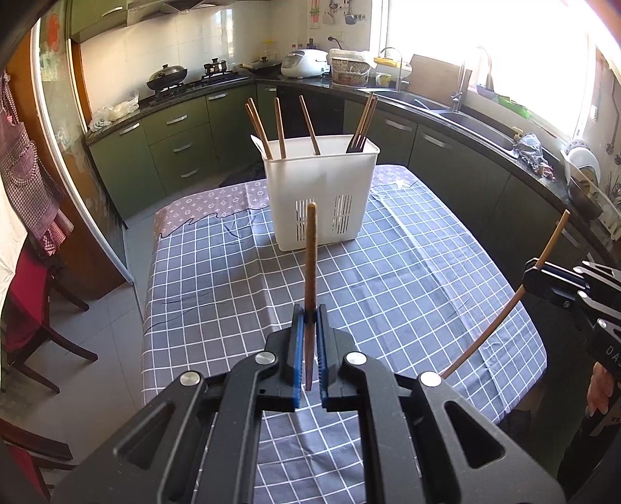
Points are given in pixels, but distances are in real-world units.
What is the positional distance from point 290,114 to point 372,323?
1.461m

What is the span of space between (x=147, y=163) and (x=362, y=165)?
5.399ft

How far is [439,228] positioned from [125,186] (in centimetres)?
182.0

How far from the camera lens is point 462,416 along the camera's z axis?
0.160 feet

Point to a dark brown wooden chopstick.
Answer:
(309, 271)

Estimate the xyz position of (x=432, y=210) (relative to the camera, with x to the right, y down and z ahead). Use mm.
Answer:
(264, -93, 453)

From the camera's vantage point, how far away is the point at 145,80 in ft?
3.884

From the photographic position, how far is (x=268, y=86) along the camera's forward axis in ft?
4.413

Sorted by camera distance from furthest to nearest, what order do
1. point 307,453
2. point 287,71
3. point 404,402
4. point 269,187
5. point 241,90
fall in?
point 241,90 > point 287,71 > point 269,187 > point 307,453 > point 404,402

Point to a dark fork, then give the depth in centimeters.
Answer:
[356,144], 30.1 centimeters

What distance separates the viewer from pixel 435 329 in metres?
0.281

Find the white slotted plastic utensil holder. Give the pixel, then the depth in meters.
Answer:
[320, 194], 0.301 meters

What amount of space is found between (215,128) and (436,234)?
167.7 cm

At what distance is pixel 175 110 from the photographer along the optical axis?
1193mm

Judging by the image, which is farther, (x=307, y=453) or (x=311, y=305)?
(x=307, y=453)

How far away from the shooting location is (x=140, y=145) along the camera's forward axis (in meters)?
1.177

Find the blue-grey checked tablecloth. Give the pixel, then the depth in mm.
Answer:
[388,279], 337 mm

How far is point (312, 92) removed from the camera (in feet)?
3.592

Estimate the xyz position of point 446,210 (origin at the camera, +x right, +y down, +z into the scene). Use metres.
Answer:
(0.302, -0.095, 0.454)

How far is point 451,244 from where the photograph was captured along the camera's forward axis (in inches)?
15.22

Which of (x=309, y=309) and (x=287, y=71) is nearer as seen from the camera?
(x=309, y=309)
